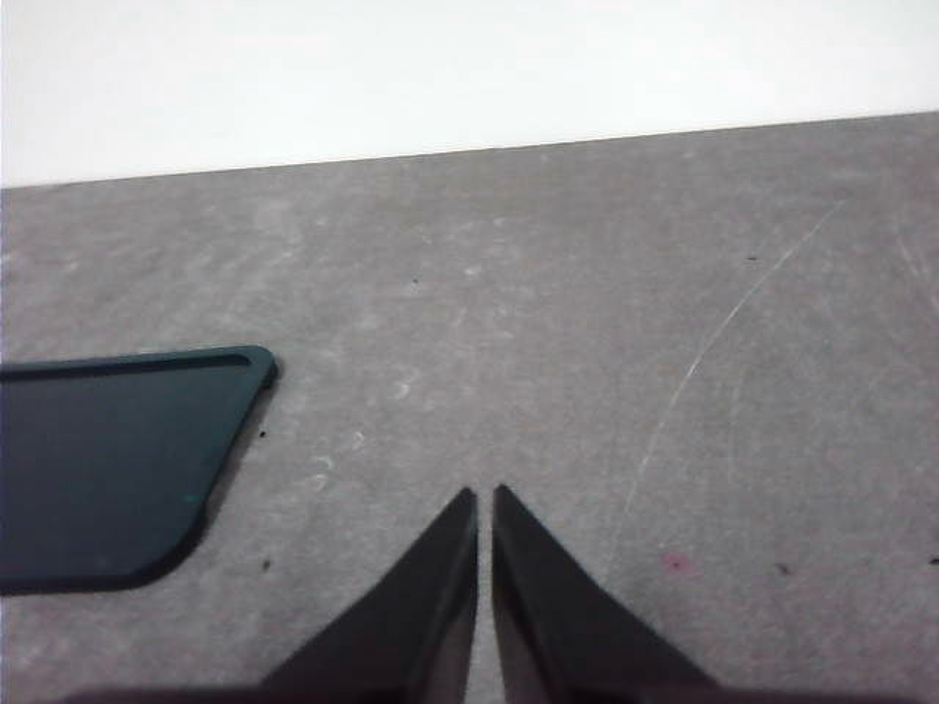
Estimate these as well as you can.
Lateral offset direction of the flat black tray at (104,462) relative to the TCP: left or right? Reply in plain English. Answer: The side of the gripper that the flat black tray at (104,462) is on is the left.
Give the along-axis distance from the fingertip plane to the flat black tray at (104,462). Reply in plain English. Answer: The gripper's remaining advance to be level with the flat black tray at (104,462) is 0.175 m.
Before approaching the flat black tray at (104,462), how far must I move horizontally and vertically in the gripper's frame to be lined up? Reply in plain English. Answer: To line the gripper up with the flat black tray at (104,462) in its own frame, it should move 0.182 m left and 0.095 m down.
